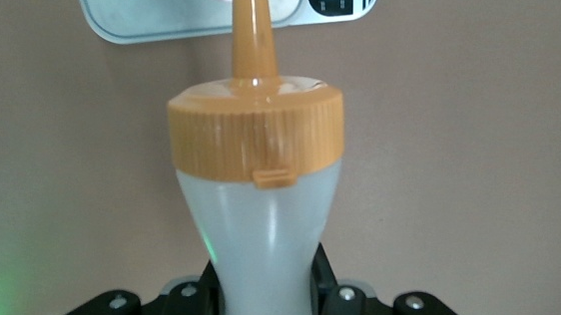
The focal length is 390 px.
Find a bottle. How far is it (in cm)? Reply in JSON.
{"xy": [259, 135], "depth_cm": 10.3}
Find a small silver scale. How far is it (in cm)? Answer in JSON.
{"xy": [134, 3], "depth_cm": 24.8}
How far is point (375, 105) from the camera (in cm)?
34.9
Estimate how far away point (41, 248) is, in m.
0.39
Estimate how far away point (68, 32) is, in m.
0.29
